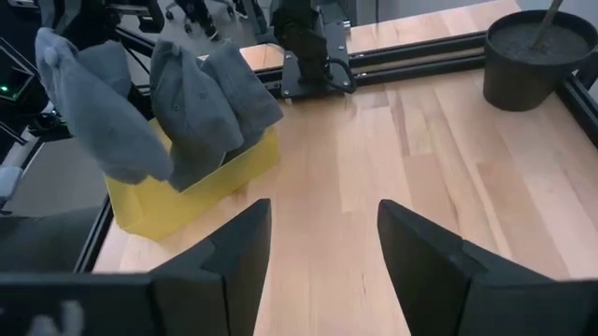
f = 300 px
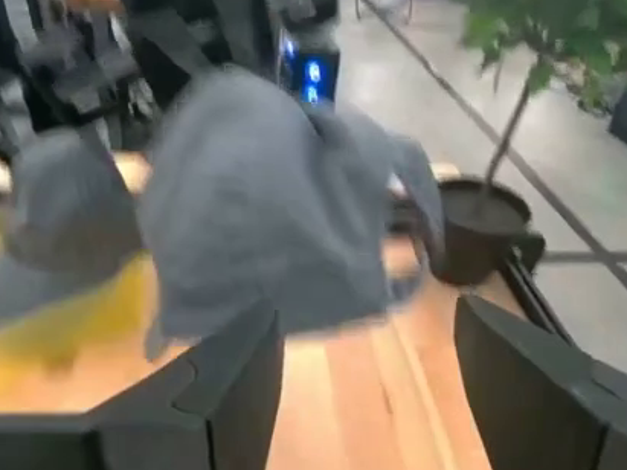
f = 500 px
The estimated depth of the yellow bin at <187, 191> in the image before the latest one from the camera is 42 cm.
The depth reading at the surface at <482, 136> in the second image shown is 301 cm.
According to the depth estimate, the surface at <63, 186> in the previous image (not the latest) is 187 cm from the camera.
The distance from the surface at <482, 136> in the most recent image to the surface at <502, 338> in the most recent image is 315 cm.
